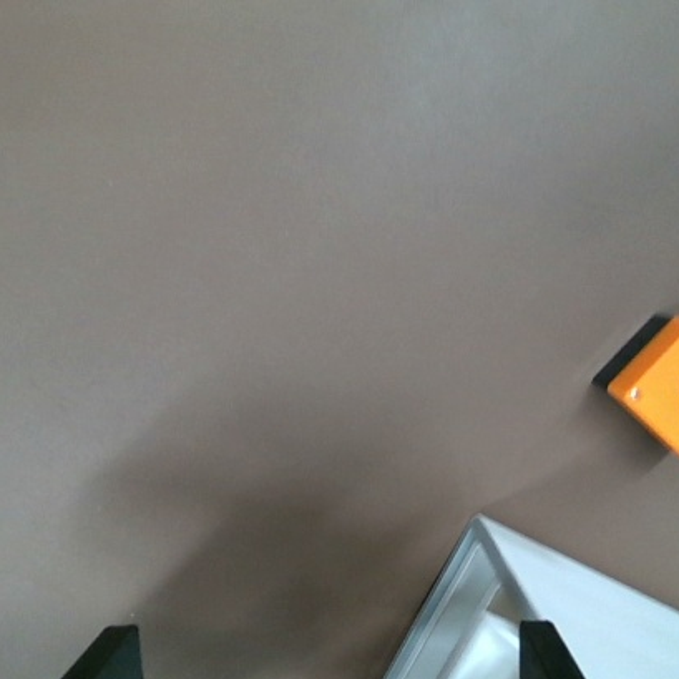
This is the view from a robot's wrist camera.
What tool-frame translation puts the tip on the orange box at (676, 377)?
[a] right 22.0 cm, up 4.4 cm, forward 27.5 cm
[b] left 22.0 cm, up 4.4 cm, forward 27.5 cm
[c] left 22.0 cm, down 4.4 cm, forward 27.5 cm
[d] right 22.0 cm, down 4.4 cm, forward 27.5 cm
a

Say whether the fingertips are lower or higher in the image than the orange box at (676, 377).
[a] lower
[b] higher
a

